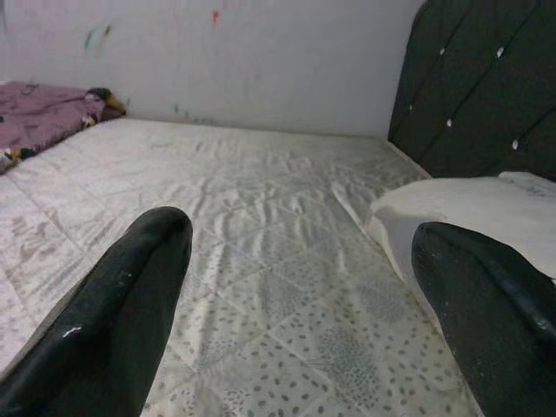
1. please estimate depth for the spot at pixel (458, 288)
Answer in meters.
0.08 meters.
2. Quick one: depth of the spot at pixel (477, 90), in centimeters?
85 centimeters.
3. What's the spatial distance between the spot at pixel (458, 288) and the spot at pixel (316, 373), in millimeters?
342 millimeters.
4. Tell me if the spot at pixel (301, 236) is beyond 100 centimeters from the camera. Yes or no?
No.
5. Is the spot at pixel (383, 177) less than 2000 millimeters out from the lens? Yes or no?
Yes.
